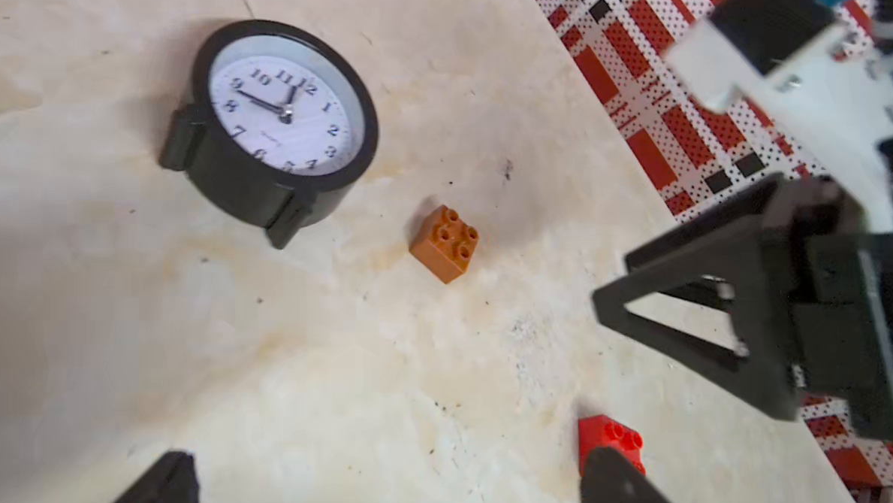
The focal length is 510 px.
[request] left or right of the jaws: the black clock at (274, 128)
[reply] left
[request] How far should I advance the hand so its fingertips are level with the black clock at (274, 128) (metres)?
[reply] 0.19
